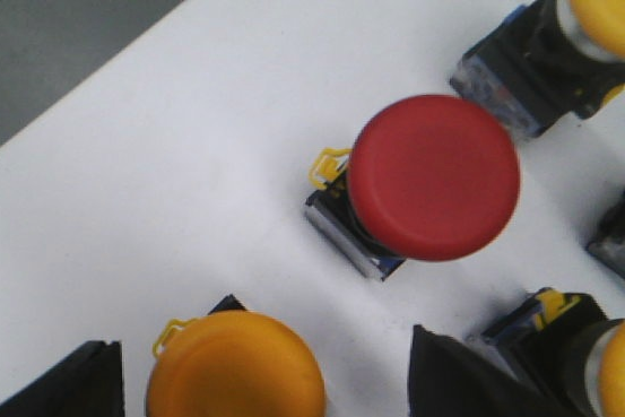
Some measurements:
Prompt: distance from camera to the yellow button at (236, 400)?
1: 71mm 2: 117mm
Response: 2: 117mm

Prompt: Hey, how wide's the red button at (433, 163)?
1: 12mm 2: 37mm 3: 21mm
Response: 2: 37mm

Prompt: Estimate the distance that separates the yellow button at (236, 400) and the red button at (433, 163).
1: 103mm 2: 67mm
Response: 2: 67mm

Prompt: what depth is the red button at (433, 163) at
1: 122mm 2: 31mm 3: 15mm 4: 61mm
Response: 1: 122mm

